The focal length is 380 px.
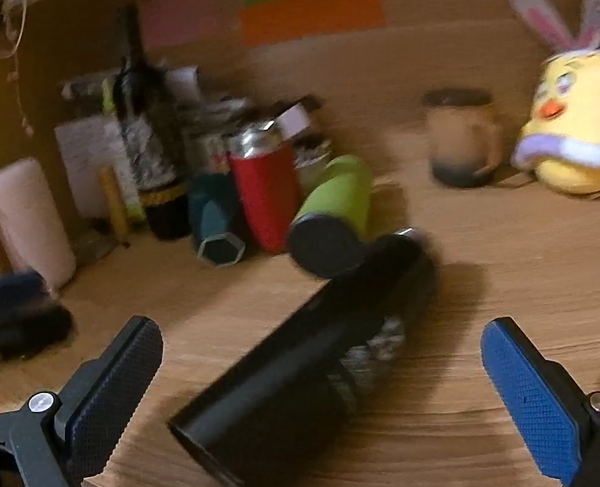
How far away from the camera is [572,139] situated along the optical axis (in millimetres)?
300

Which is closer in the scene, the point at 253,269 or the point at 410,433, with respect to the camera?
the point at 410,433

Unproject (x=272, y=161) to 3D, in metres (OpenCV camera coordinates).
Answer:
(-0.026, -0.073, 0.336)

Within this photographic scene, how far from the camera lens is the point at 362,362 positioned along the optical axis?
0.560 feet

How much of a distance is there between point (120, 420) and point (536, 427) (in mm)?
102

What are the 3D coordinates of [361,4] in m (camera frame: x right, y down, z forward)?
(0.078, -0.313, 0.422)

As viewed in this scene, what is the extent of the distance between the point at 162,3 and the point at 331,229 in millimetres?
468

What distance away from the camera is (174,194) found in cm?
43.1

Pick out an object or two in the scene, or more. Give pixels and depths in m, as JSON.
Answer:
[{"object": "red tumbler", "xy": [265, 194], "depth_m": 0.348}, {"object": "teal cup", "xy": [213, 223], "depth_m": 0.364}, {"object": "green cup", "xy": [332, 212], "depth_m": 0.298}, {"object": "yellow plush chick", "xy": [582, 128], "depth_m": 0.297}, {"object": "brown mug", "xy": [463, 139], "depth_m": 0.395}, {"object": "dark wine bottle", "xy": [147, 128], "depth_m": 0.384}]

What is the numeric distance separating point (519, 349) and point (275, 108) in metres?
0.448

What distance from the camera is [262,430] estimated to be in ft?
0.455

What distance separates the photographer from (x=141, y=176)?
1.355 feet

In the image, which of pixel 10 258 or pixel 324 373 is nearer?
pixel 324 373

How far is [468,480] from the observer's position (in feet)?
0.472

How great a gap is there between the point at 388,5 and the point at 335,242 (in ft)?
1.108

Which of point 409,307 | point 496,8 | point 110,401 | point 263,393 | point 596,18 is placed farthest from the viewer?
point 496,8

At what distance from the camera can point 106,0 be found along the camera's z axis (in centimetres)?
41.3

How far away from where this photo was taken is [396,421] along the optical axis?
0.188 meters
